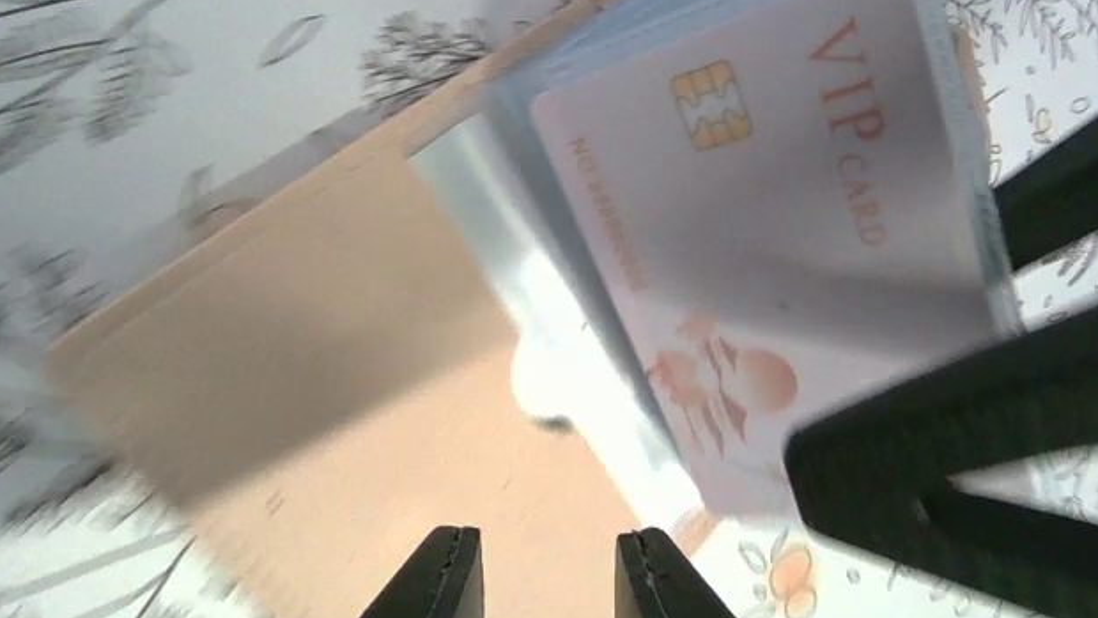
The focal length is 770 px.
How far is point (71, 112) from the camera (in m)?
0.10
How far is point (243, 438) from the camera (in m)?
0.12
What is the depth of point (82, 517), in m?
0.11
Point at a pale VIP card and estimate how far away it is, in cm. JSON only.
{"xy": [703, 197], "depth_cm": 11.1}
